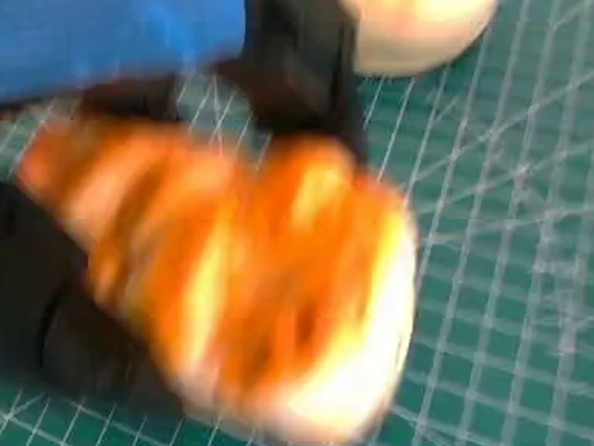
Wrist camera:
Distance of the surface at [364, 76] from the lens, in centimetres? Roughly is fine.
It's about 21 cm away.
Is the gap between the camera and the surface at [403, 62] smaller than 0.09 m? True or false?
False.
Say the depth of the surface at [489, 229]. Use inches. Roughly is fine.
Looks like 7 in.
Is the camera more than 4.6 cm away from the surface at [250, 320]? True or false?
True.
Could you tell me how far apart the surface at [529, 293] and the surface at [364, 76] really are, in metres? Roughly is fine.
They're about 0.09 m apart.
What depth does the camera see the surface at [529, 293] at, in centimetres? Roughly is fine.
Somewhere near 17 cm.
